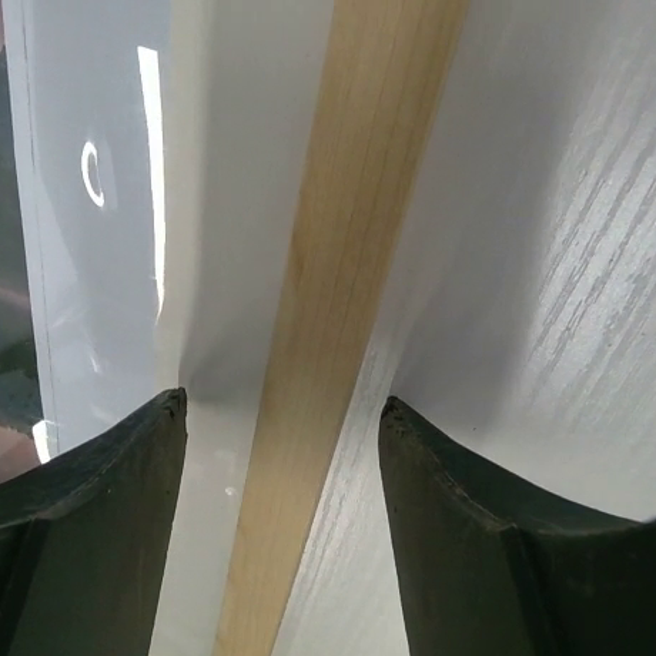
Prompt: Fingertips to the wooden strip at x=391, y=49: how far?
Response: About 89 millimeters.

